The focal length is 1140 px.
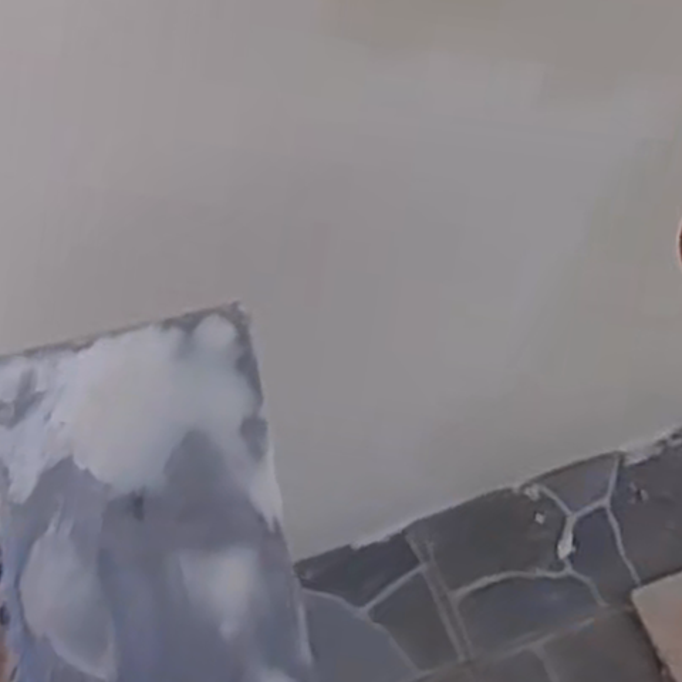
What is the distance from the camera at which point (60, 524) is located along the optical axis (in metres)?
0.288

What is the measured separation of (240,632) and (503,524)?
60.1cm

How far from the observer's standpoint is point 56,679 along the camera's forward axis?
0.275 metres

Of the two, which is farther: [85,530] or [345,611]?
[345,611]

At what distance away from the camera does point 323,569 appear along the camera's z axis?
0.819m

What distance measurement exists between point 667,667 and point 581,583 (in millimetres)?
80

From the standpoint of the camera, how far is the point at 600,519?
865 mm

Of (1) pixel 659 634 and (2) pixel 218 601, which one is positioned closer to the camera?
(2) pixel 218 601

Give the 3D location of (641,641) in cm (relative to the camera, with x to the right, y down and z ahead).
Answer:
(21.3, 21.4, 82.2)

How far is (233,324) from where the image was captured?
0.303 m

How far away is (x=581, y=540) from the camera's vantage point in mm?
857

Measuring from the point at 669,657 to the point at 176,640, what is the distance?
0.626 meters

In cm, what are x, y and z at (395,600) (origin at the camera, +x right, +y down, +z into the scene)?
(3.9, 18.7, 81.9)

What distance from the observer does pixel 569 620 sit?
0.824 meters

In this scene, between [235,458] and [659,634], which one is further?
[659,634]

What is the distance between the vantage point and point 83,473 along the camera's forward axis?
0.292 metres

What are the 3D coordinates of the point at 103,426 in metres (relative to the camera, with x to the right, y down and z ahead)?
(-0.063, 0.023, 0.295)

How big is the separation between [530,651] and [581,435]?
16.6 cm

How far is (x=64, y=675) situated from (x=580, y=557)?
631mm

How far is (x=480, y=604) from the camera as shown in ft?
2.709

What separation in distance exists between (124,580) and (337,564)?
55.3 cm
